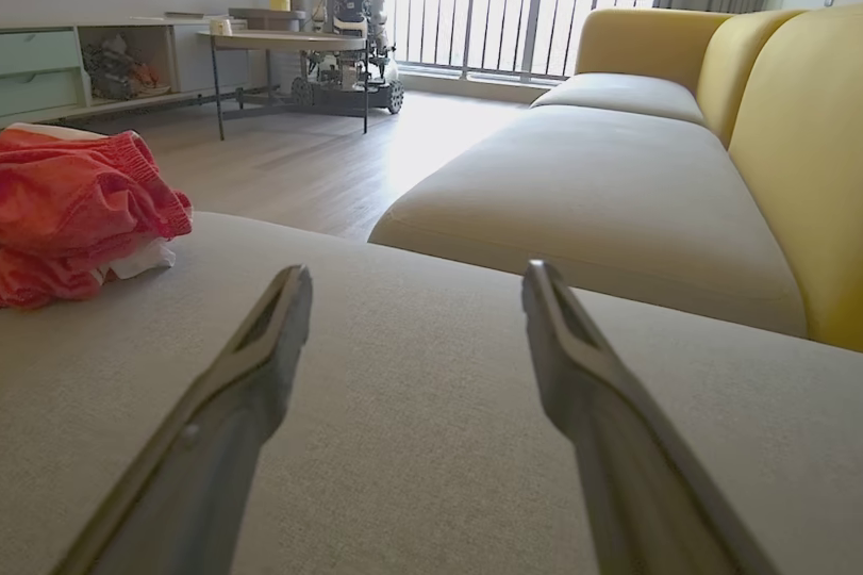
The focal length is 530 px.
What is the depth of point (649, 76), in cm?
266.9
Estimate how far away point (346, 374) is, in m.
0.35
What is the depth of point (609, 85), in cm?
204.8
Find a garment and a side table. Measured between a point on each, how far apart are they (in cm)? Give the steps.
Garment: pixel (57, 224), depth ≈ 37.8 cm
Side table: pixel (280, 38), depth ≈ 236.2 cm
Offset across the image ≈ 93.3 cm
Depth offset = 236.2 − 37.8 = 198.4 cm
Straight-line distance = √(offset across the image² + depth offset²) = √(93.3² + 198.4²) = 219.2 cm
